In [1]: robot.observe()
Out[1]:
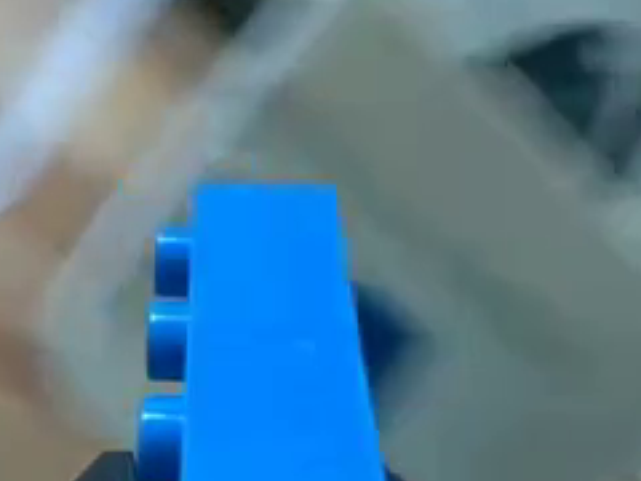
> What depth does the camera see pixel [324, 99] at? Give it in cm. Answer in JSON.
{"result_cm": 29.5}
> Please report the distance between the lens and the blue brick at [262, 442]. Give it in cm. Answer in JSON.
{"result_cm": 8.0}
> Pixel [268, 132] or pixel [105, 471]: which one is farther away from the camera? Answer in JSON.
{"result": "pixel [268, 132]"}
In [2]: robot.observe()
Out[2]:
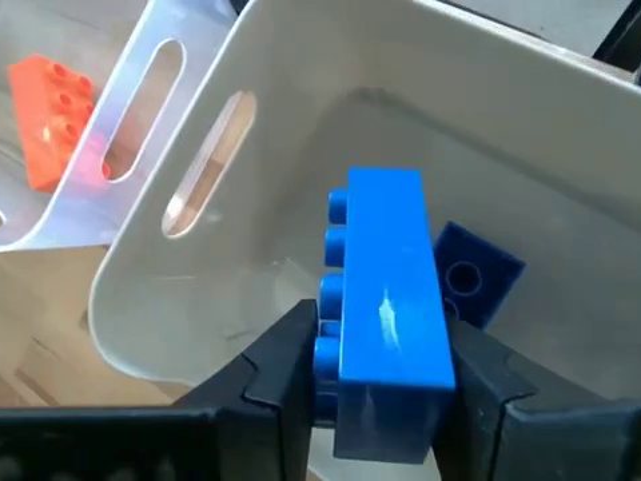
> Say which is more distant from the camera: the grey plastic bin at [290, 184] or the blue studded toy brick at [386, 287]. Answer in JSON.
{"result": "grey plastic bin"}
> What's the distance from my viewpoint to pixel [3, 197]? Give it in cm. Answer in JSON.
{"result_cm": 19.7}
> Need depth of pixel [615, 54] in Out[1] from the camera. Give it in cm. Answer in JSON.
{"result_cm": 34.3}
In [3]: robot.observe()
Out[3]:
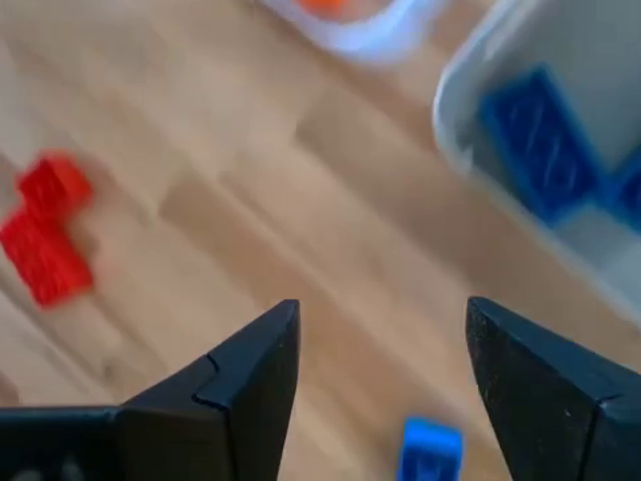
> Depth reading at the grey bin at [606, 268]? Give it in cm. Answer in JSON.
{"result_cm": 21.4}
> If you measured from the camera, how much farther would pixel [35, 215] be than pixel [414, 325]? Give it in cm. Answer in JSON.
{"result_cm": 4.3}
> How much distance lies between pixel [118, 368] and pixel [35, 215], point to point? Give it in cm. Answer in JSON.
{"result_cm": 11.6}
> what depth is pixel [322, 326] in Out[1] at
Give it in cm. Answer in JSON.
{"result_cm": 9.5}
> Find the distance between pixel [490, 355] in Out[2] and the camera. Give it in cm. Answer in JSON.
{"result_cm": 7.3}
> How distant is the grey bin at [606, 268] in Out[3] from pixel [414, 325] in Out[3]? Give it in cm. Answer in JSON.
{"result_cm": 10.5}
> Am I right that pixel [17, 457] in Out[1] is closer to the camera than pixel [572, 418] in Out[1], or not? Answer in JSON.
{"result": true}
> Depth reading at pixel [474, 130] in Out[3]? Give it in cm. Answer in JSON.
{"result_cm": 21.4}
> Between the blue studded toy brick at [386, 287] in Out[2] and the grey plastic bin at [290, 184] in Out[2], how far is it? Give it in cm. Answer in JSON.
{"result_cm": 13.2}
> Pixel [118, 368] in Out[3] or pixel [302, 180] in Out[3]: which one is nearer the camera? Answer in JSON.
{"result": "pixel [302, 180] in Out[3]"}
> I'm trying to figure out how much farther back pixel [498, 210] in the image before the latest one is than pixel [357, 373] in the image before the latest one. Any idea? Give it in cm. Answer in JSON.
{"result_cm": 11.1}
